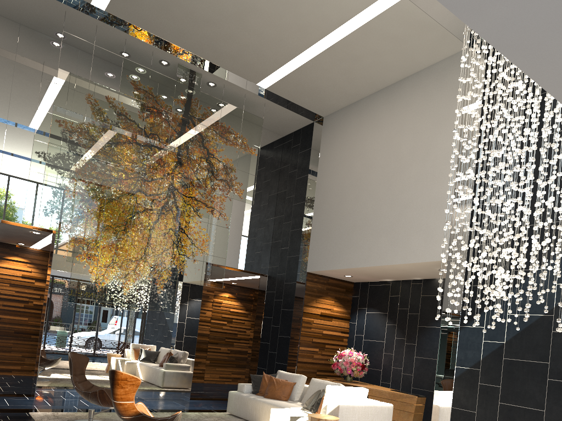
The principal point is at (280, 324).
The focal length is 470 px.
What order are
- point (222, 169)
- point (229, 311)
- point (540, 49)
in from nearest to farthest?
1. point (540, 49)
2. point (222, 169)
3. point (229, 311)

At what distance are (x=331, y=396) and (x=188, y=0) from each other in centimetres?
579

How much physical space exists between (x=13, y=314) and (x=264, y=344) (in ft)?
17.8

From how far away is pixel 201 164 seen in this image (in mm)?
8444

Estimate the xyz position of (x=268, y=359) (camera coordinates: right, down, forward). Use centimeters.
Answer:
(-28, 75, 1012)

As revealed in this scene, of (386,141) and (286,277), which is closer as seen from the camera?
(386,141)

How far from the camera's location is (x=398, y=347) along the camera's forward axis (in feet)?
29.3

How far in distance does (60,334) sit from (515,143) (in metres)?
7.22

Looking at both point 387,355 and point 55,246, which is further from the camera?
point 387,355

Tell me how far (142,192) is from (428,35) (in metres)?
4.92

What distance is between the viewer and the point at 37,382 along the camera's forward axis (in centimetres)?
786

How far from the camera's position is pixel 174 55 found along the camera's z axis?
26.0 ft

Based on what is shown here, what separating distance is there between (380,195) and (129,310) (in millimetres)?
4915

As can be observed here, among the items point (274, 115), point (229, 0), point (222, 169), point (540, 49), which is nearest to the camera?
point (540, 49)

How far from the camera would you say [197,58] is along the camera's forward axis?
7.95 metres

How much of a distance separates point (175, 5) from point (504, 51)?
6145mm

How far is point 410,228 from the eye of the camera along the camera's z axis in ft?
24.2

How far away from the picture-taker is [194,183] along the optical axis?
8377 mm

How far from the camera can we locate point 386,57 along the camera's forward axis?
7.33m

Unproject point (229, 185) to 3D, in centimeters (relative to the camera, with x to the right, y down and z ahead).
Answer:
(-96, -258, 878)

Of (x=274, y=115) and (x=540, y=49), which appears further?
(x=274, y=115)

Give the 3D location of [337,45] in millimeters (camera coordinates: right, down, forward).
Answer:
(852, -4229, 7169)

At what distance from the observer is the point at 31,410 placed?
22.1 feet
